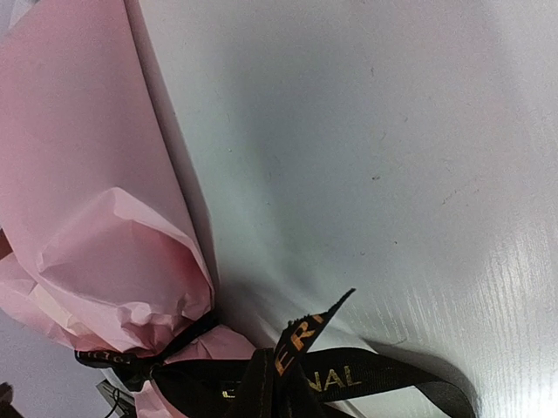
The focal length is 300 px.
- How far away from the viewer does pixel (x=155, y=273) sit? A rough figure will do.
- The depth is 14 cm.
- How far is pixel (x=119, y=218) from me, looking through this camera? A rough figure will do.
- Roughly 12 cm from the viewpoint.
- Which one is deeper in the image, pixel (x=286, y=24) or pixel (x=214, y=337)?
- It's pixel (x=214, y=337).
